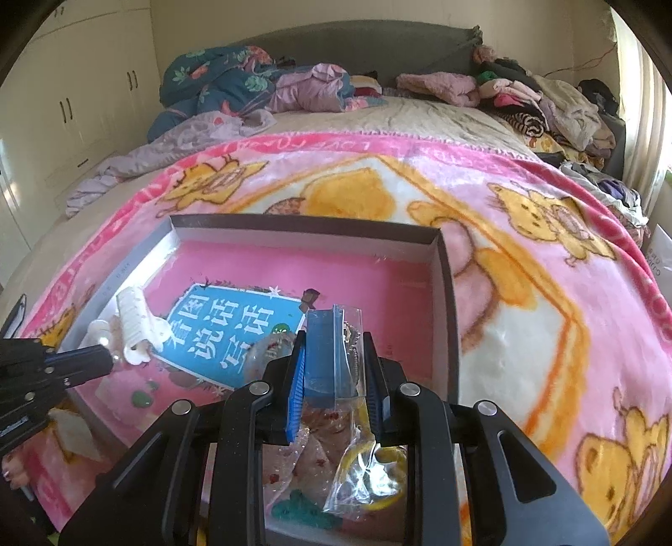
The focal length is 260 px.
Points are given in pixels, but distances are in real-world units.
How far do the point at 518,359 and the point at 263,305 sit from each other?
0.197 m

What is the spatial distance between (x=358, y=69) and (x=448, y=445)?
192.5 cm

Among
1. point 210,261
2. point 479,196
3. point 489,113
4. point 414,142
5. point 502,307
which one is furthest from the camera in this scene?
point 489,113

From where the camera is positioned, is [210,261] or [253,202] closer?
[210,261]

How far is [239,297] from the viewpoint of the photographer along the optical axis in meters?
0.204

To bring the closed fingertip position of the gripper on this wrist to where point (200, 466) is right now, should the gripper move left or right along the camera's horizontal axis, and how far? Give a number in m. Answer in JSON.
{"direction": "left", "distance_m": 0.041}

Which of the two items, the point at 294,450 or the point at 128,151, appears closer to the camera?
the point at 294,450

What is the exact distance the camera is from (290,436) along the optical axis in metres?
0.066

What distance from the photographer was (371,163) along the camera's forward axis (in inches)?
15.67

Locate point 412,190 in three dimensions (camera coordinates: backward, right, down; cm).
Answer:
(-32.5, 10.7, -11.6)

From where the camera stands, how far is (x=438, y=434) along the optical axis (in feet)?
0.184

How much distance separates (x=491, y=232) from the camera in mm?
246

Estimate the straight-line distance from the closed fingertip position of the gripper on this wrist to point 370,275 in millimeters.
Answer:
98

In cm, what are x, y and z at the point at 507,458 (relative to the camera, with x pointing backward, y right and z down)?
(-4.6, 4.9, 5.1)

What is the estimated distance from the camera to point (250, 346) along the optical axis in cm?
17.1

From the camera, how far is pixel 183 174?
44.5cm

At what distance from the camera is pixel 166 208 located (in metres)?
0.357

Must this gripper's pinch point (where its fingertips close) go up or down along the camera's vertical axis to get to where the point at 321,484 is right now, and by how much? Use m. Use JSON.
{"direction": "down", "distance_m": 0.058}

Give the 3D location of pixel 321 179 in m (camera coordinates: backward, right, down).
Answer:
(-0.356, -0.017, -0.140)

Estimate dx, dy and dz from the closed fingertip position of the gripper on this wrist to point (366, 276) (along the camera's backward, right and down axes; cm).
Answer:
(-8.5, 2.6, -3.6)

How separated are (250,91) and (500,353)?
122.9cm

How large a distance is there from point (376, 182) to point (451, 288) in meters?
0.238

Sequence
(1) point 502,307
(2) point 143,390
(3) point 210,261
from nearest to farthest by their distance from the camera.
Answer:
(2) point 143,390, (1) point 502,307, (3) point 210,261

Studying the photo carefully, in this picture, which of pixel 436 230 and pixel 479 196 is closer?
pixel 436 230

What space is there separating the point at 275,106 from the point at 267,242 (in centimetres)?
104.6

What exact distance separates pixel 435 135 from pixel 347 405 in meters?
0.699

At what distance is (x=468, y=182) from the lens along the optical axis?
1.124 ft
